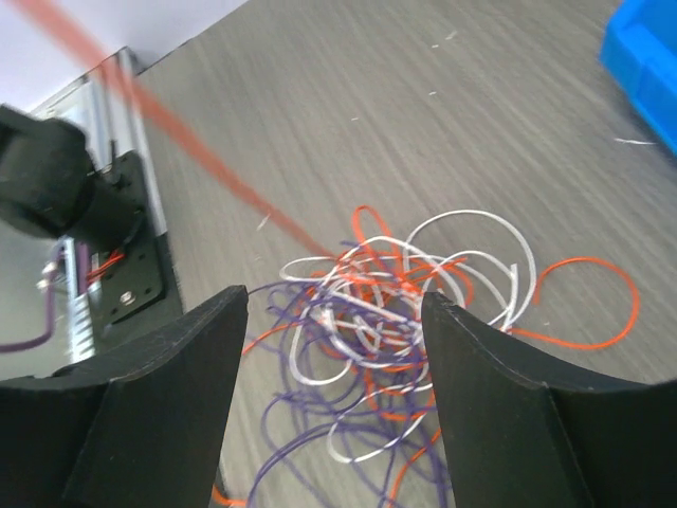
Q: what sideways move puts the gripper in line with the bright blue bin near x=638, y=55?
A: Close to 18.6 centimeters to the right.
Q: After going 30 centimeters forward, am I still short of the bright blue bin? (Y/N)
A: N
